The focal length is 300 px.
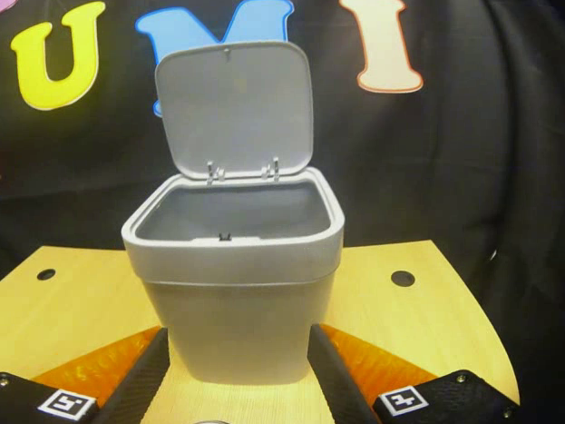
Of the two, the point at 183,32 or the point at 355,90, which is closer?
the point at 183,32

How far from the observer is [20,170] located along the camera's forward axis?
0.527m

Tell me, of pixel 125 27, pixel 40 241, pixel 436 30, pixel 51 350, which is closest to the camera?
pixel 51 350

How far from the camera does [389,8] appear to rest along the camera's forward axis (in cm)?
47.5

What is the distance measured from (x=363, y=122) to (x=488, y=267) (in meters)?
0.589

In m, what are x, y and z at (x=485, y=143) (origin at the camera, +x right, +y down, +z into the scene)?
(0.544, -0.196, 0.606)

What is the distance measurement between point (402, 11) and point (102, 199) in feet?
2.968

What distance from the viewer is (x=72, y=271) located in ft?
1.744

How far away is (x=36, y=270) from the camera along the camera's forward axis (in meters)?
0.512

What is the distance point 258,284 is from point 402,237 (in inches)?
24.76

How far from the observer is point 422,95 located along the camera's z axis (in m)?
0.577

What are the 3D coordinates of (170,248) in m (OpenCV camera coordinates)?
(-0.083, 0.031, 0.202)

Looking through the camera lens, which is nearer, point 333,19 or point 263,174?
point 263,174

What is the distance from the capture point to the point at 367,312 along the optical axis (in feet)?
1.518

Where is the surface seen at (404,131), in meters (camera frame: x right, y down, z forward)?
(0.290, -0.210, 0.617)

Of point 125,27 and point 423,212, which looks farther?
point 423,212

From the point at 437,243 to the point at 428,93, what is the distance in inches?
18.11

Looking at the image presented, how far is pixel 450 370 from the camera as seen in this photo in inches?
12.50

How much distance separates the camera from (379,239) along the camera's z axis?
29.25 inches

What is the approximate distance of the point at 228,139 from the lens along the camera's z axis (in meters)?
0.343

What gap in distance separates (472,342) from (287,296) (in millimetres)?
385

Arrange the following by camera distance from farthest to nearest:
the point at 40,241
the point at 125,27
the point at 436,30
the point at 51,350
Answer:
1. the point at 40,241
2. the point at 436,30
3. the point at 125,27
4. the point at 51,350

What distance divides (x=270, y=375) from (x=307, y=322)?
12.1 centimetres
